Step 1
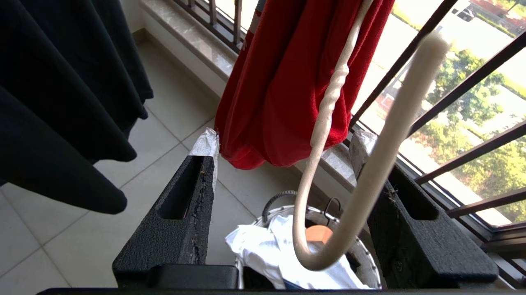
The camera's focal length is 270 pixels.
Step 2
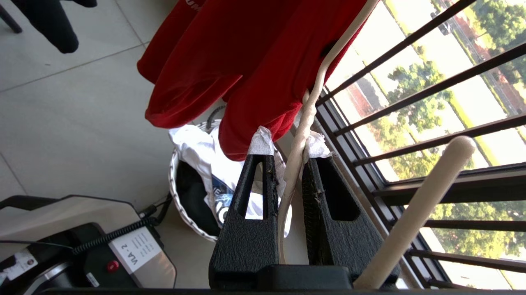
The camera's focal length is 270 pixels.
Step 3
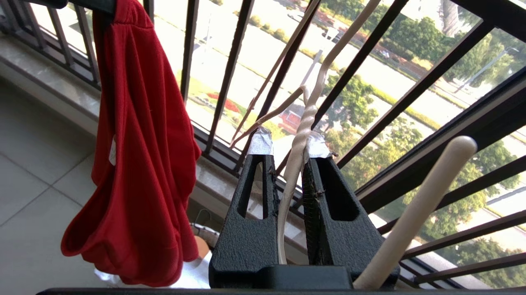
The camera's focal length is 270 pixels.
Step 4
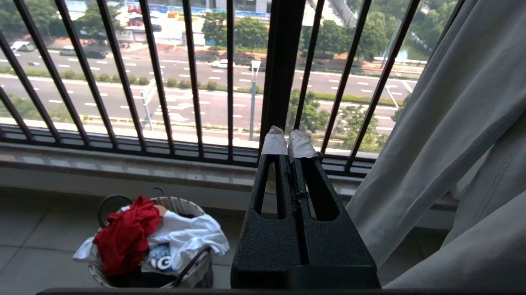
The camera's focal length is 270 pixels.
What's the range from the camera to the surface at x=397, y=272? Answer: About 44.2 inches
